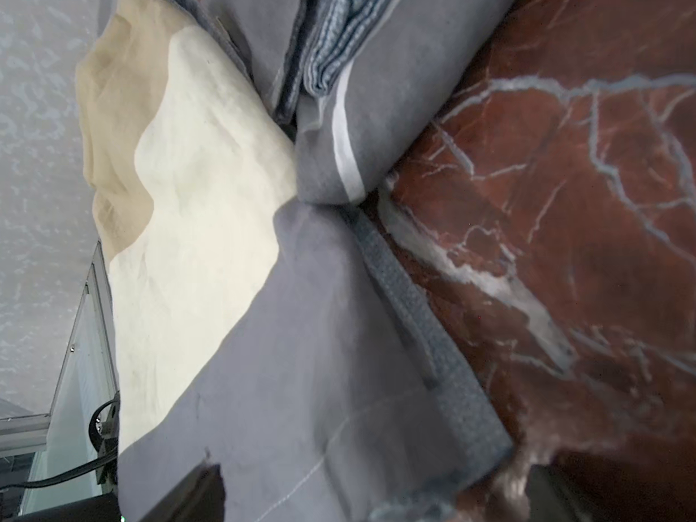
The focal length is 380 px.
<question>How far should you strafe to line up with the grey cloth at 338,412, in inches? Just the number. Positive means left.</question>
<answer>+0.4</answer>
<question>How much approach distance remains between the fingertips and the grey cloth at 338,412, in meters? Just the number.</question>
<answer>0.018</answer>
